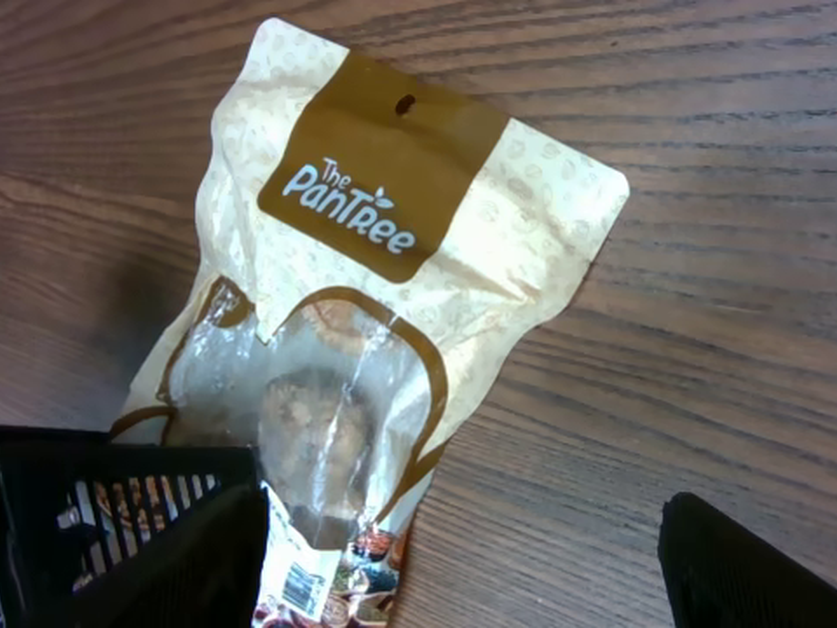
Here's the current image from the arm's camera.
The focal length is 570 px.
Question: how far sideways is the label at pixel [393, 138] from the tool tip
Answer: 2.5cm to the left

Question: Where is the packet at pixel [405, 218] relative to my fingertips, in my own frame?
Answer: 2.1cm to the left, 2.2cm up, 10.8cm forward

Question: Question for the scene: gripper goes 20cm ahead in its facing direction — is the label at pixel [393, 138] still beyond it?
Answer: No

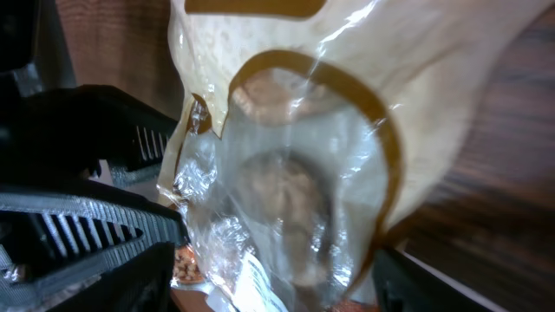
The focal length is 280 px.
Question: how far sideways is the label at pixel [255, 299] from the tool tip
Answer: 0.9cm to the left

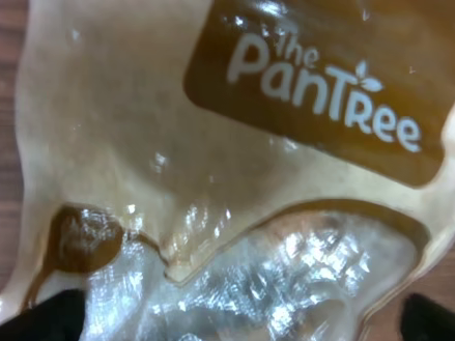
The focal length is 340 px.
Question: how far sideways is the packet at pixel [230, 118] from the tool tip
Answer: 0.3cm to the left

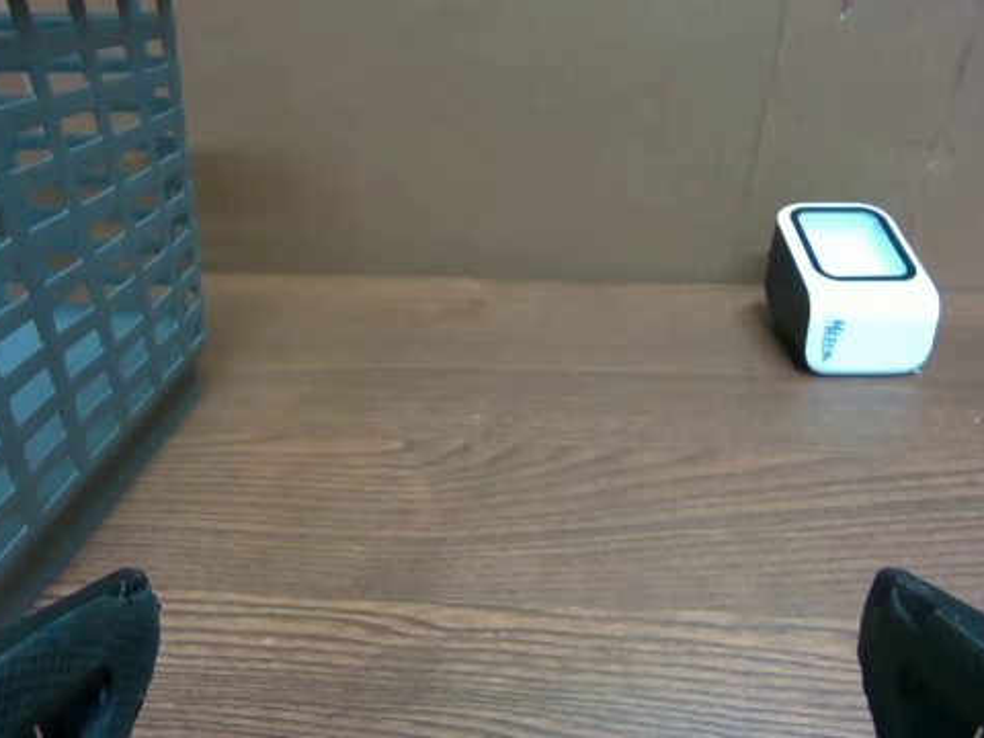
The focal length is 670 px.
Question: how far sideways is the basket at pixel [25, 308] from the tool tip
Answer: 18.6cm to the left

